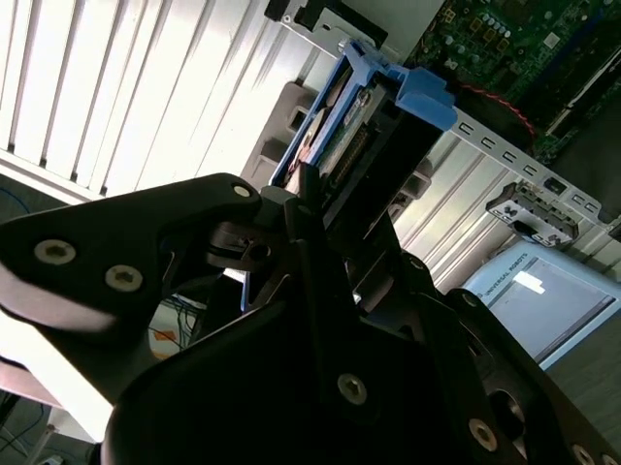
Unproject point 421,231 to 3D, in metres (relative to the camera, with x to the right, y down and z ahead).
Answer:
(0.155, 0.001, 0.531)

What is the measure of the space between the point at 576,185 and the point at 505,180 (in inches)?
3.69

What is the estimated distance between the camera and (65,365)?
0.06 metres

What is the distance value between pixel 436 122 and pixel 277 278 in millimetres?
68

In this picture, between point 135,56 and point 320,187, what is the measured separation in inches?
15.50

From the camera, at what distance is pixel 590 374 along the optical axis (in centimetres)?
195.8

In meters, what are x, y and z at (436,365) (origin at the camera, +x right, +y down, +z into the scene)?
(0.027, 0.028, 0.080)

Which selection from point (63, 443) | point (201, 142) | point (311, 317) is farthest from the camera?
point (63, 443)

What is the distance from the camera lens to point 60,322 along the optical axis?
65mm

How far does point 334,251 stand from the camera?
3.92 inches

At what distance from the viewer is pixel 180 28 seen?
409 millimetres

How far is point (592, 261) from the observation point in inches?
21.63

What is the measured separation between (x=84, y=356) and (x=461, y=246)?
0.54 m

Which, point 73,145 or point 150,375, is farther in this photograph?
point 73,145

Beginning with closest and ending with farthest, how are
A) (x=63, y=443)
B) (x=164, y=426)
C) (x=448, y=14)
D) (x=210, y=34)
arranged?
(x=164, y=426) → (x=448, y=14) → (x=210, y=34) → (x=63, y=443)

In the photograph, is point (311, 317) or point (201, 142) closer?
point (311, 317)

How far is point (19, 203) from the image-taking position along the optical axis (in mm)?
1473

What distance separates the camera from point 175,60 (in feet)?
1.40

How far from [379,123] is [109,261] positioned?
0.09 m

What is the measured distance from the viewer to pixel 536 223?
0.37m

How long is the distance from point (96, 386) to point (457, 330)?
7.8cm

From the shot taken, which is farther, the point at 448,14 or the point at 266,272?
the point at 448,14

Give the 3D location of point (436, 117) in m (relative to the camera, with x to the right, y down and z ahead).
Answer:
(0.039, -0.034, 0.117)
